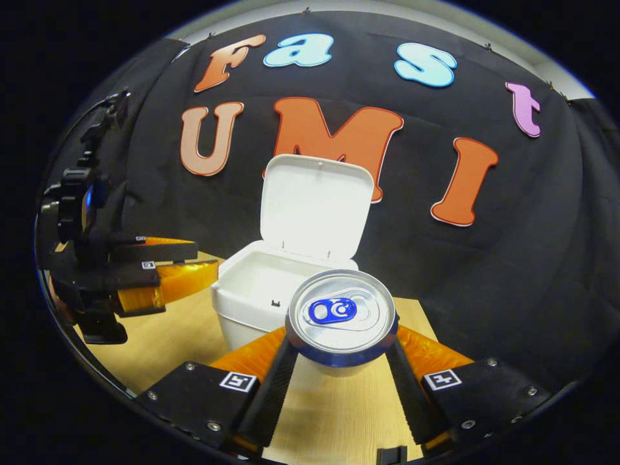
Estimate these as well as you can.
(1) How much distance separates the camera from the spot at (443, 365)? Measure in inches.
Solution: approximately 2.6 inches
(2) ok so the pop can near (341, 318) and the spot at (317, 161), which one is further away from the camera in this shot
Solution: the spot at (317, 161)
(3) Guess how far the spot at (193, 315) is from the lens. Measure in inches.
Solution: approximately 18.8 inches
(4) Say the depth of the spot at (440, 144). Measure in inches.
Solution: approximately 15.8 inches
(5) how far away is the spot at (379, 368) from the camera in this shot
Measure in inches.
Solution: approximately 14.7 inches
